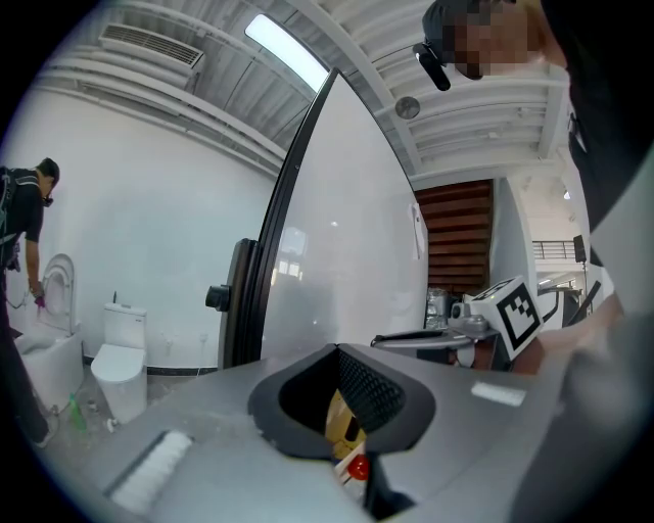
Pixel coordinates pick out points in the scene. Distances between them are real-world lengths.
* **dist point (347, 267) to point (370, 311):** 14 cm
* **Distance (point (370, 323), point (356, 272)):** 14 cm
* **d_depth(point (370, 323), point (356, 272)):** 5 cm
